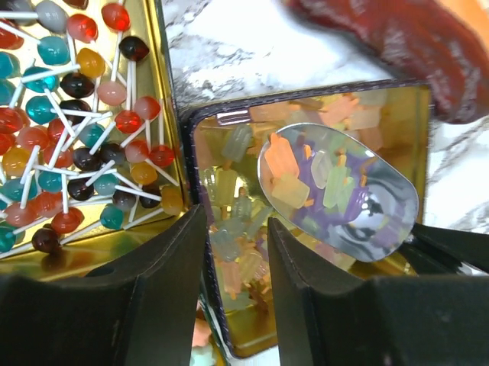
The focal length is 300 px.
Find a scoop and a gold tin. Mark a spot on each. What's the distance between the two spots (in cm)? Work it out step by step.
Scoop: pixel (348, 198), depth ≈ 17.9 cm
Gold tin: pixel (99, 247), depth ≈ 19.0 cm
Offset in the image plane ≈ 15.8 cm
Depth offset = 19.0 − 17.9 = 1.1 cm
Distance = √(offset in the image plane² + depth offset²) = √(15.8² + 1.1²) = 15.8 cm
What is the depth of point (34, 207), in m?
0.171
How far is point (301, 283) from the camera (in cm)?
6.8
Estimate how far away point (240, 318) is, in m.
0.241
